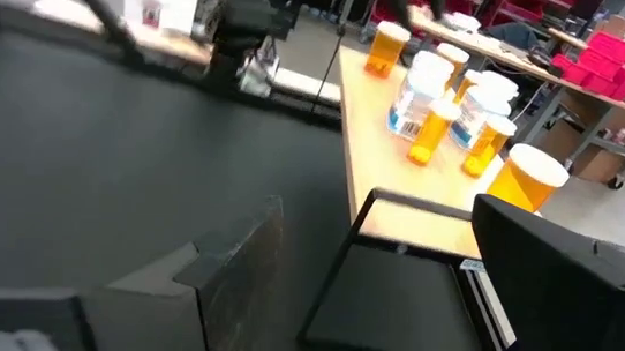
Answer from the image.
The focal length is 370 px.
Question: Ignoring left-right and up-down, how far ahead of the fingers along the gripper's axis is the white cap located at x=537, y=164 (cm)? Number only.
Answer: 17.2

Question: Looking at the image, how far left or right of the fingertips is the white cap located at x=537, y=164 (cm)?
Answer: 14.4 to the right

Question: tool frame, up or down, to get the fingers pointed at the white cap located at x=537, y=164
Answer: down

